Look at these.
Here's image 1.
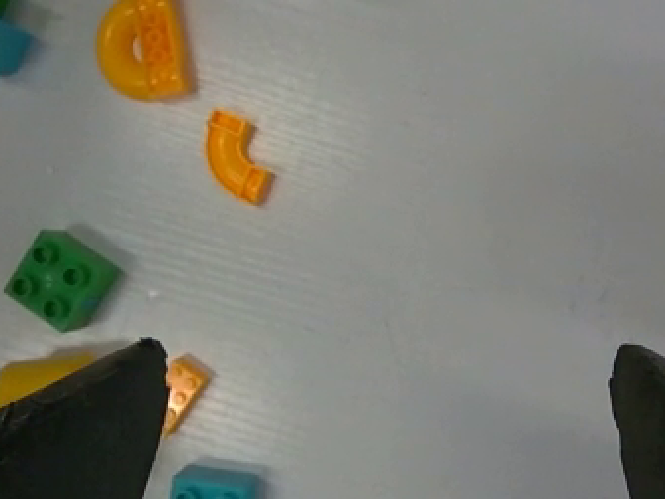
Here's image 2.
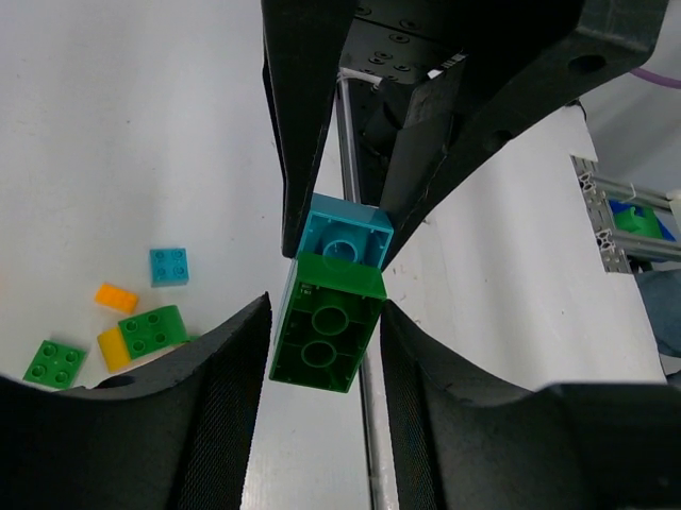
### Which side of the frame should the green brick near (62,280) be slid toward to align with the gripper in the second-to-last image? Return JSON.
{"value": "right"}

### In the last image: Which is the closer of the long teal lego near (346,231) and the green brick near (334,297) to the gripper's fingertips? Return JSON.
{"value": "green brick"}

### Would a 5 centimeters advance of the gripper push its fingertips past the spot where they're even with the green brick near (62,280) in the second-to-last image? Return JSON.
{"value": false}

